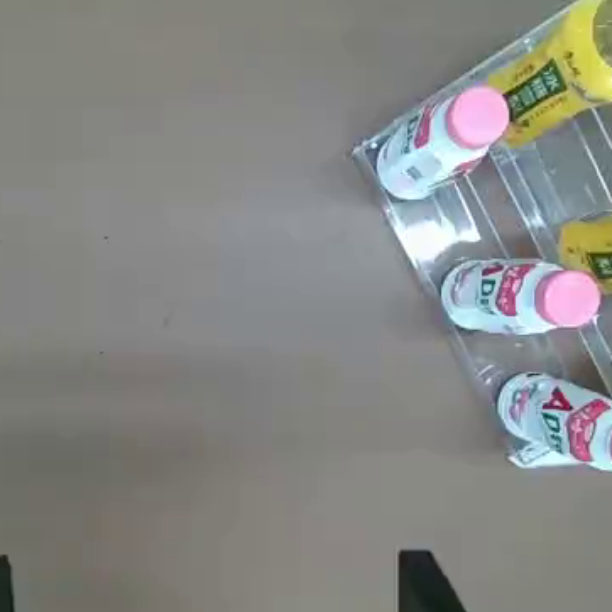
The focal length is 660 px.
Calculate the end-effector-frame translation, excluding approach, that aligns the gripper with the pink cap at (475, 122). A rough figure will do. right: 0.16 m, up: 0.16 m
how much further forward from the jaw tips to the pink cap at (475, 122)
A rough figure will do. 0.30 m
